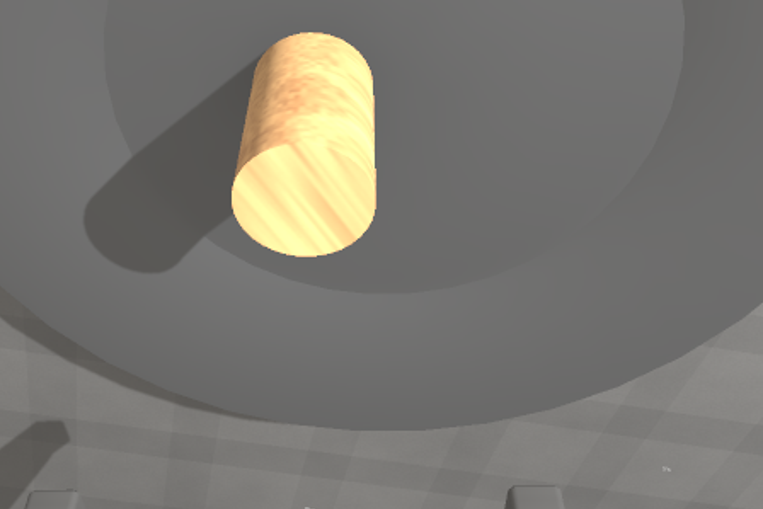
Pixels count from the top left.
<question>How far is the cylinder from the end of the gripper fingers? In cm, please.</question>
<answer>5.7 centimeters</answer>
